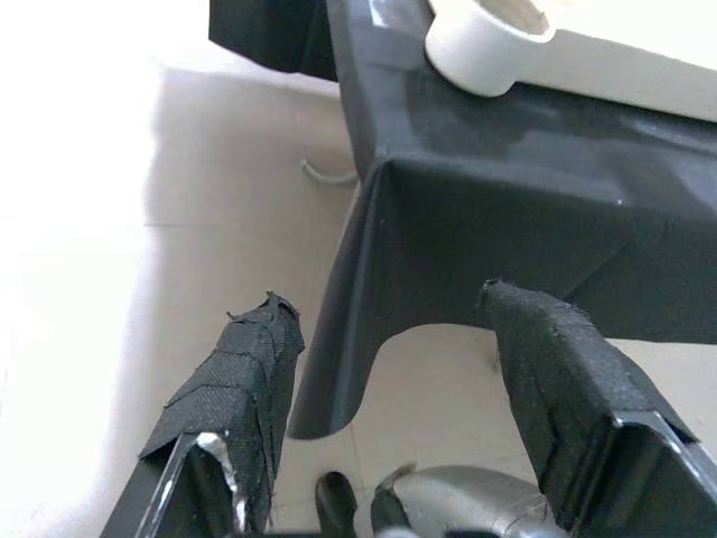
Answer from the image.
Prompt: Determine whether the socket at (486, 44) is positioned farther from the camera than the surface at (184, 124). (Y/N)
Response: N

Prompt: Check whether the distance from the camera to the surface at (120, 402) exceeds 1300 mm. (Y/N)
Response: N

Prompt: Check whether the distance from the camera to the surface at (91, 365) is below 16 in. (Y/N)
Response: N

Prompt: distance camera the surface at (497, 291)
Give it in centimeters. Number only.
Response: 10.0

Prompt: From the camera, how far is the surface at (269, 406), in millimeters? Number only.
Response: 77

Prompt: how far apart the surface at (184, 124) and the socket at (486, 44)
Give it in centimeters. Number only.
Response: 88.8

